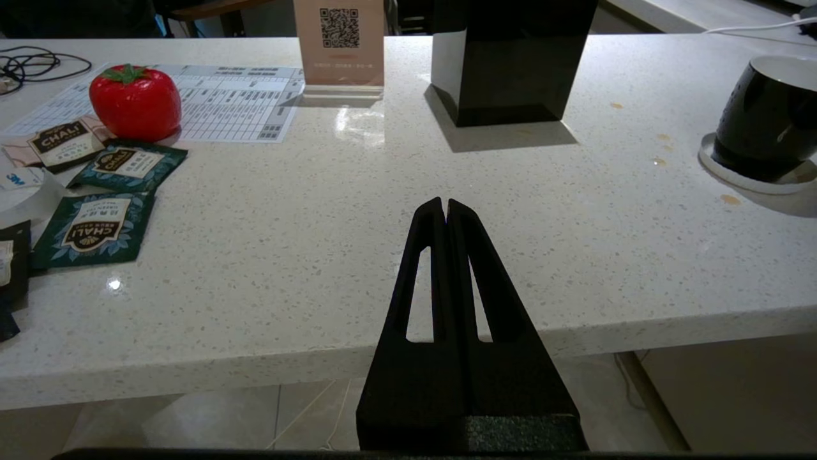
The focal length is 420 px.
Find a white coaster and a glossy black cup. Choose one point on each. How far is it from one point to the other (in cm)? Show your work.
White coaster: pixel (798, 179), depth ≈ 41.0 cm
Glossy black cup: pixel (767, 130), depth ≈ 37.8 cm
Difference across the image ≈ 7.3 cm
Depth difference = 41.0 - 37.8 = 3.2 cm
Total distance = √(difference across the image² + depth difference²) = √(7.3² + 3.2²) = 8.0 cm
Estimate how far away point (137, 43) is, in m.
0.682
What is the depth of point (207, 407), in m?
1.120
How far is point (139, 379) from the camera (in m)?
0.268
